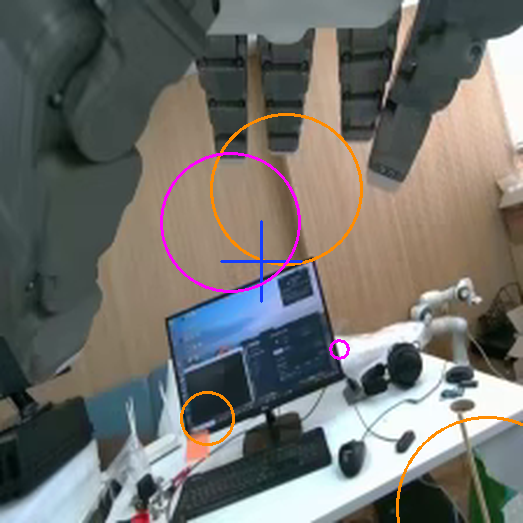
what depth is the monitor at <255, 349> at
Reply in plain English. About 1.074 metres from the camera.
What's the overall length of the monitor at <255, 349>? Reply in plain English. around 0.531 metres
